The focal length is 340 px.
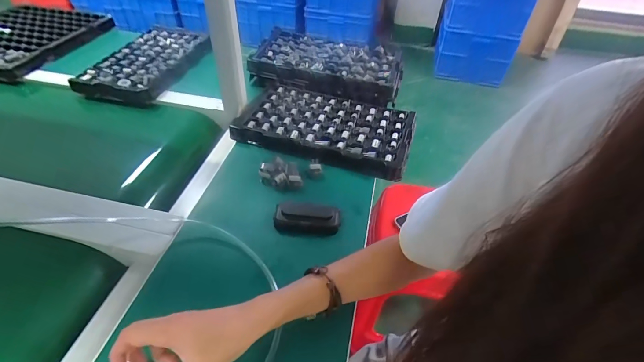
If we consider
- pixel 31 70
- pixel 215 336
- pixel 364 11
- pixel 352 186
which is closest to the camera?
pixel 215 336

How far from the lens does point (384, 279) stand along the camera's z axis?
42.6 centimetres

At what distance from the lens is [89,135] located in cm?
79.3

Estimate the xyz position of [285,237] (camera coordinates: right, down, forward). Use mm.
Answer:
(-60, 92, 551)

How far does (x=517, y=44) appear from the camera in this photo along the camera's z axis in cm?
227.8

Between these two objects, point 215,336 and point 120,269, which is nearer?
point 215,336

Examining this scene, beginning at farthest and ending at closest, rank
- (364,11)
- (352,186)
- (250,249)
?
(364,11) > (352,186) > (250,249)

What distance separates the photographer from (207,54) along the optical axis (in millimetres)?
953

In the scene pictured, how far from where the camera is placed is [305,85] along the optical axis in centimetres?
82.1

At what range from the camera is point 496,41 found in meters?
2.154

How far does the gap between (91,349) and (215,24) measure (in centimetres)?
58.4

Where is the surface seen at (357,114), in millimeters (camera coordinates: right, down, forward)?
(81, -153, 769)

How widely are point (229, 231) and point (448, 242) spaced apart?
1.118ft

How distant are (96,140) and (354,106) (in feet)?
2.040

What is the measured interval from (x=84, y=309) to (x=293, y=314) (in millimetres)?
386

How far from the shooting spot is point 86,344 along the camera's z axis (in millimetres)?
452

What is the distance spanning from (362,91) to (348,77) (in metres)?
0.053

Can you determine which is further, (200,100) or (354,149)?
(200,100)

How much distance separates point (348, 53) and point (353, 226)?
1.728ft

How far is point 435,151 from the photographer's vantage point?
1.867 m

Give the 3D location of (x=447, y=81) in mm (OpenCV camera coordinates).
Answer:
(856, -682, 2298)

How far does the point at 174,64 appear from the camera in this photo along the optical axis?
0.885 m

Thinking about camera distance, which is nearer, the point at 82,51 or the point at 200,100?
the point at 200,100
